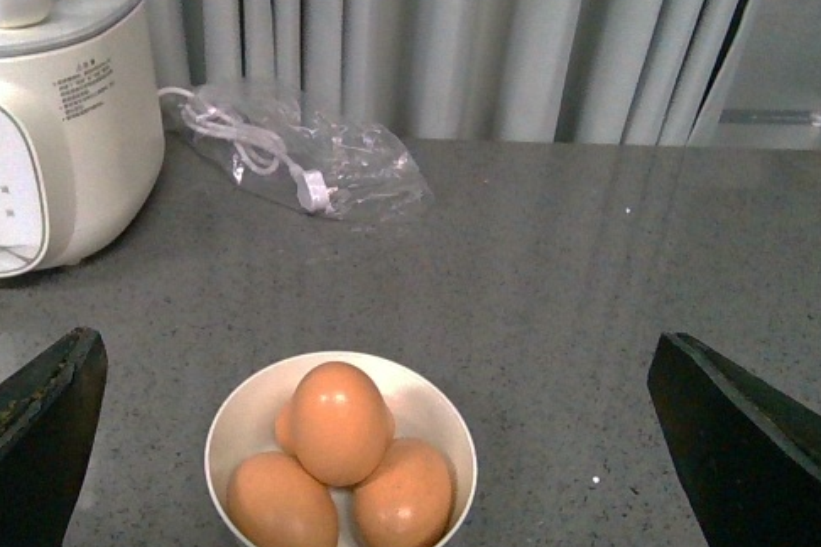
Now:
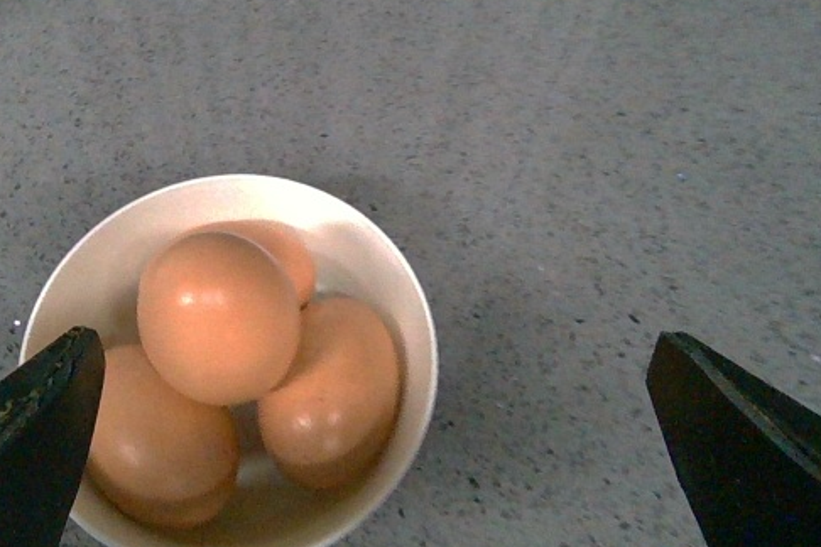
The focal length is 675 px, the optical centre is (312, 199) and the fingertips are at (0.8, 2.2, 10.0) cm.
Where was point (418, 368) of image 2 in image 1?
[463, 487]
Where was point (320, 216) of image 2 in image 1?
[399, 382]
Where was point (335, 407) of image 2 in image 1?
[406, 495]
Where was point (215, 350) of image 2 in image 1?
[335, 433]
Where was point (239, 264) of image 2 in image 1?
[355, 381]
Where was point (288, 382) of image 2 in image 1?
[376, 476]
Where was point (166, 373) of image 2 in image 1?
[298, 454]
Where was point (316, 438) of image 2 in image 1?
[393, 511]
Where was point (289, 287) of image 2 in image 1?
[384, 407]
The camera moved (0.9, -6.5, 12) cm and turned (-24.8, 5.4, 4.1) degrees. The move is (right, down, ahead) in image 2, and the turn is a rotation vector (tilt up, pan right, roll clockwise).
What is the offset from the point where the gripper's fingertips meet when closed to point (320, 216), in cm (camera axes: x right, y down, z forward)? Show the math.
In image 1: (399, 382)
Lens distortion: small
With the camera's turn undone = (399, 382) rotated by (24.8, -5.4, -4.1) degrees = (335, 80)
Shift in y = 80 - 216 = -136 px
Pixels from centre = 80 - 199 = -119 px
Depth = (focal length * move down - pixels from centre * move ahead) / shift = (675 * (-6.5) - (-119) * 12) / (-136) = (-4387.5 - (-1428)) / (-136) = -2959.5 / (-136) = 21.8 cm
Right of the camera = (x - centre x) * depth / focal length = (320 - 312) * 21.8 / 675 = 0.3 cm
Down from the camera = (y - centre y) * depth / focal length = (216 - 199) * 21.8 / 675 = 0.5 cm
From the fingertips = (right, down, depth) - fingertips = (0.3, 0.5, 21.8) - (0.8, 2.2, 10.0) = (-0.5, -1.7, 11.8) cm
Is that point where the fingertips would close? no
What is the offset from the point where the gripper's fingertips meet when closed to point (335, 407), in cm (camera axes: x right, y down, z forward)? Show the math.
In image 1: (406, 495)
Lens distortion: small
With the camera's turn undone = (406, 495) rotated by (24.8, -5.4, -4.1) degrees = (345, 180)
Shift in y = 180 - 407 = -227 px
Pixels from centre = 180 - 199 = -19 px
Depth = (focal length * move down - pixels from centre * move ahead) / shift = (675 * (-6.5) - (-19) * 12) / (-227) = (-4387.5 - (-228)) / (-227) = -4159.5 / (-227) = 18.3 cm
Right of the camera = (x - centre x) * depth / focal length = (335 - 312) * 18.3 / 675 = 0.6 cm
Down from the camera = (y - centre y) * depth / focal length = (407 - 199) * 18.3 / 675 = 5.6 cm
From the fingertips = (right, down, depth) - fingertips = (0.6, 5.6, 18.3) - (0.8, 2.2, 10.0) = (-0.2, 3.4, 8.3) cm
Is that point where the fingertips would close? no
